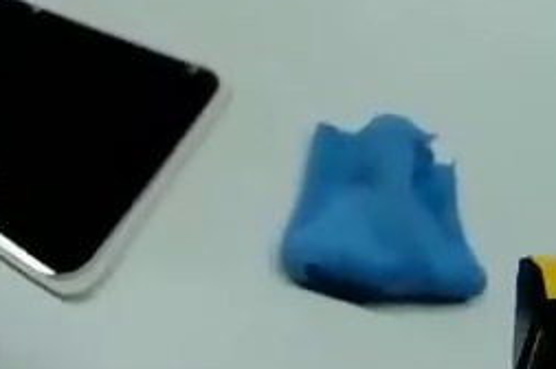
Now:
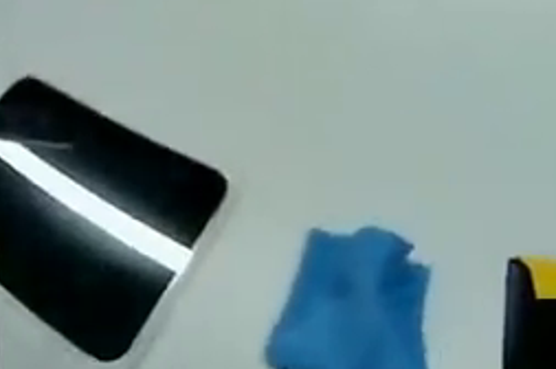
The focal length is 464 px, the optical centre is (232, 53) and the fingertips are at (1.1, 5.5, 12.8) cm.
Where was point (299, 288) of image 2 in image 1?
[312, 181]
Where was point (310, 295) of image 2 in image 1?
[327, 188]
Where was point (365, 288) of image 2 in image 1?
[395, 176]
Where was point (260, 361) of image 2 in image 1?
[270, 266]
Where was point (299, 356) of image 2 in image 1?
[323, 256]
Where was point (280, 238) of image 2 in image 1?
[279, 141]
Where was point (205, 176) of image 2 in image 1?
[193, 73]
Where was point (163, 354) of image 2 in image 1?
[140, 263]
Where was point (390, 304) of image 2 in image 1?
[422, 198]
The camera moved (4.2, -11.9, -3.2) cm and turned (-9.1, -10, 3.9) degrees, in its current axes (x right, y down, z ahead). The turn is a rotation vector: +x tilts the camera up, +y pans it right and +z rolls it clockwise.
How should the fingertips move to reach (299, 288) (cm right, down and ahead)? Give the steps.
Match in image 1: (312, 181)
Lens distortion: too large to triangulate
Depth by eye ≈ 25.5 cm
Right of the camera ≈ 4.1 cm
Down from the camera ≈ 14.4 cm
Offset = (right, down, depth) − fingertips = (4.1, 14.4, 25.5) − (1.1, 5.5, 12.8) = (3.0, 8.9, 12.7) cm
Would closing now pinch that exact spot? no
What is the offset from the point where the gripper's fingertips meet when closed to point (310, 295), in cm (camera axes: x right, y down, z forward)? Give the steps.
Match in image 1: (327, 188)
Lens distortion: too large to triangulate
Depth by eye ≈ 24.5 cm
Right of the camera ≈ 4.6 cm
Down from the camera ≈ 14.3 cm
Offset = (right, down, depth) − fingertips = (4.6, 14.3, 24.5) − (1.1, 5.5, 12.8) = (3.5, 8.8, 11.7) cm
Would closing now pinch that exact spot? no
